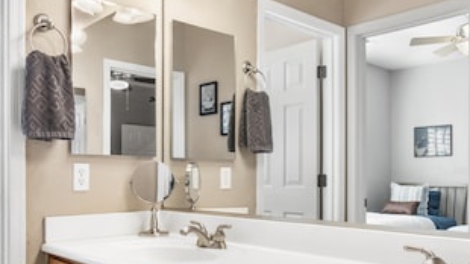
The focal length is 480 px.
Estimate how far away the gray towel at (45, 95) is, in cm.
178.7
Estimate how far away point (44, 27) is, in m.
1.853
